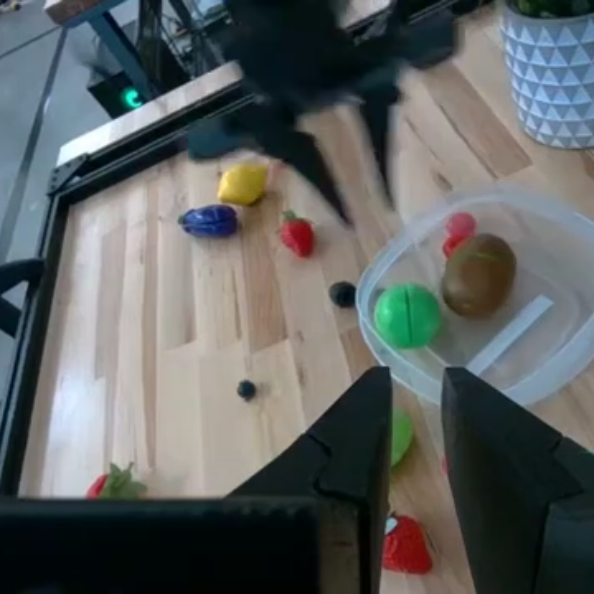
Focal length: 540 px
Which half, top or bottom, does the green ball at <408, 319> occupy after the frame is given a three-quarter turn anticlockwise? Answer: Bottom
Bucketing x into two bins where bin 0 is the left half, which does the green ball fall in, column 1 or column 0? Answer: Column 1
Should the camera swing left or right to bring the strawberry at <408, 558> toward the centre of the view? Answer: Right
